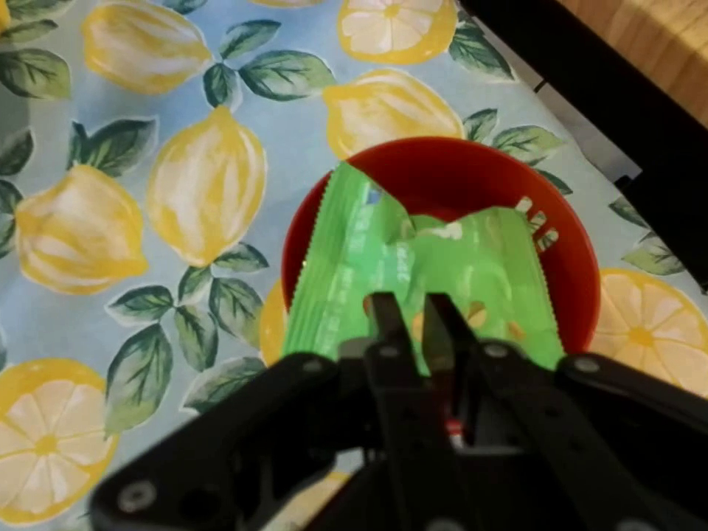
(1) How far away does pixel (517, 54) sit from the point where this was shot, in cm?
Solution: ~35.9 cm
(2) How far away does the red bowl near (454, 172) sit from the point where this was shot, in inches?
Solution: ~9.7 in
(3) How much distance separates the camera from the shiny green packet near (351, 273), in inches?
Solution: ~7.6 in
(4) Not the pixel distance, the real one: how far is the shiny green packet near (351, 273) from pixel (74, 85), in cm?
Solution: ~24.1 cm
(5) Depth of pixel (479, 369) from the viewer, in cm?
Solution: ~12.4 cm
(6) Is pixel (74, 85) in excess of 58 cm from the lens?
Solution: no
